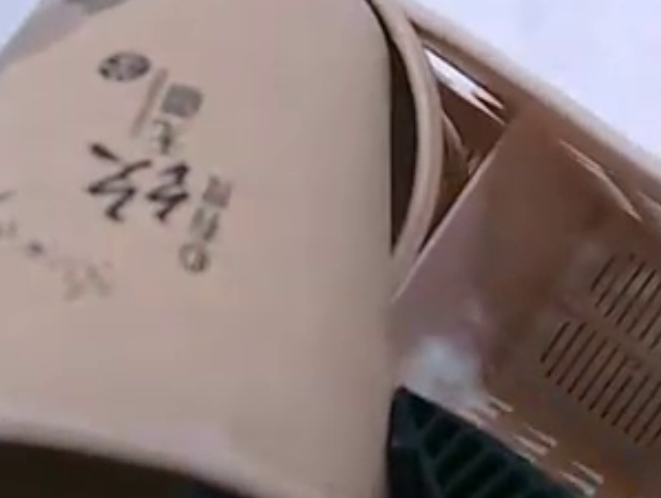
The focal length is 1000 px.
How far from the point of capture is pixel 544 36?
0.309 m

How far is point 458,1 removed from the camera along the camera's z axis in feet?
1.054

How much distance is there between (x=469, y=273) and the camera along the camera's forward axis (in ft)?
0.964

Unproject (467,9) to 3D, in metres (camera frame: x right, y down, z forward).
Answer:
(0.044, -0.077, 0.320)

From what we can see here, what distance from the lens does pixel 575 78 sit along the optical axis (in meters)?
0.304

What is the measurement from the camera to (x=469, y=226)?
29.1 cm

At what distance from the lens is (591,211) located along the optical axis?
288 mm

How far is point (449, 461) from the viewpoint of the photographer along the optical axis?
0.117 meters

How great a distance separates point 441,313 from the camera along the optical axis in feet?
0.976

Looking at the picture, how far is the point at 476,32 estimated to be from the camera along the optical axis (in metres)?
0.318

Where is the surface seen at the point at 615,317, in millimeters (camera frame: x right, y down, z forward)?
(84, 20, 286)
